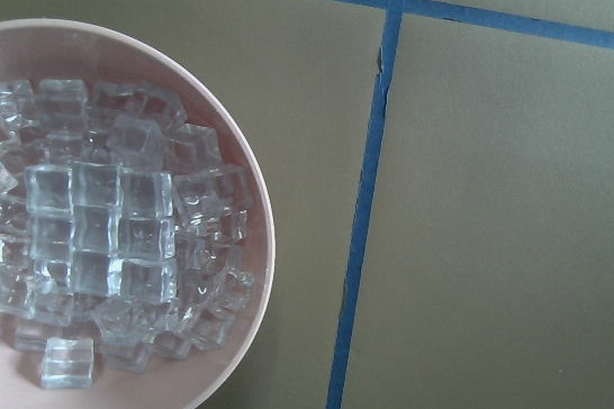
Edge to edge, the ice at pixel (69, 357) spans 2.6 cm.
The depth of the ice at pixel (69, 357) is 29.2 cm.
